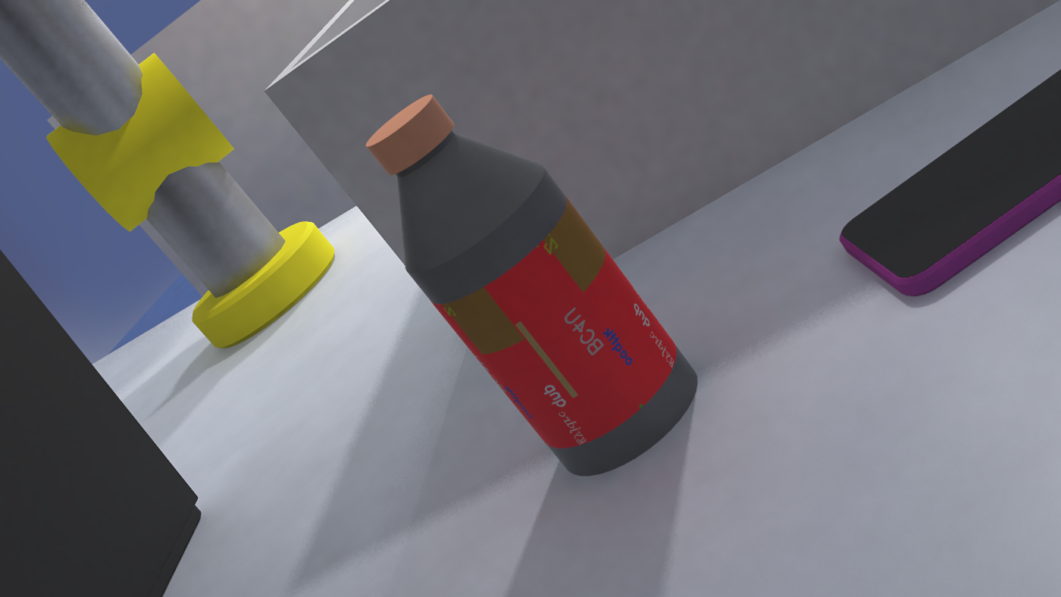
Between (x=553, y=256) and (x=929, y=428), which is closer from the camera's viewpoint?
(x=929, y=428)

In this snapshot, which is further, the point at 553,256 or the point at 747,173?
the point at 747,173

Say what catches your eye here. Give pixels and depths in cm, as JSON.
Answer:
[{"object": "bottle", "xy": [533, 293], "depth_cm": 45.4}]

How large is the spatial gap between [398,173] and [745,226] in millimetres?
195

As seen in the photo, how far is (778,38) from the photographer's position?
0.597m

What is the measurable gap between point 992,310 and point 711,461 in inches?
4.14

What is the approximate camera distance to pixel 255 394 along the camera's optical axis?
880mm

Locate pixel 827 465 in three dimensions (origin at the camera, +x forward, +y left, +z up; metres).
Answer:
(0.400, -0.092, -0.052)

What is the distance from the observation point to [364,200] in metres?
0.663

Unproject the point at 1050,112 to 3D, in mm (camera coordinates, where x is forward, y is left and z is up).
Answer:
(476, -192, 69)

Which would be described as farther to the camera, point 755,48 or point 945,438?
point 755,48

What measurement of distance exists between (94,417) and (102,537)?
0.072m

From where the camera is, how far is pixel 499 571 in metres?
0.474

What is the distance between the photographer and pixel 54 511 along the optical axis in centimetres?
62.7

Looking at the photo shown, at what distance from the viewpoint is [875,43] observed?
0.592m

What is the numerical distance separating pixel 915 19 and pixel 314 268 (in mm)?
574

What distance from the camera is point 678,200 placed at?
641 mm

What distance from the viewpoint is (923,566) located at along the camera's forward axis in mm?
337
